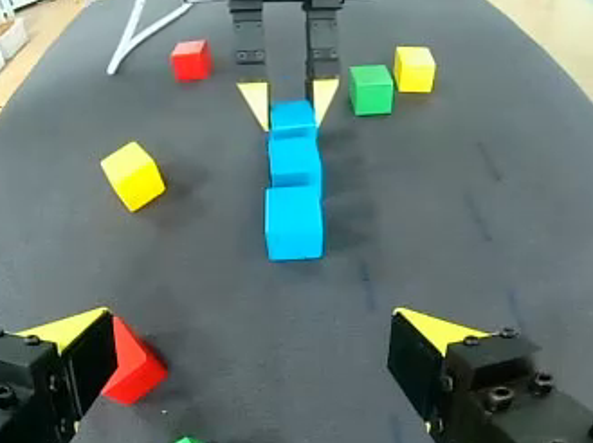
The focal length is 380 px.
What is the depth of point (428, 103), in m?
0.300
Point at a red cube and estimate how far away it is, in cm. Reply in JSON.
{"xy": [191, 54], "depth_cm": 34.6}
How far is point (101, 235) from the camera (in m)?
0.243
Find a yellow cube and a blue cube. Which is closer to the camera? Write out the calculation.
Yellow cube: pixel (132, 171), depth ≈ 23.9 cm
Blue cube: pixel (292, 207), depth ≈ 20.4 cm
Compare the depths: 20.4 < 23.9
Closer to the camera: blue cube
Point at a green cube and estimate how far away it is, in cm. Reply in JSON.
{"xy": [372, 87], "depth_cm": 28.0}
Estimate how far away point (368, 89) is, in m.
0.281
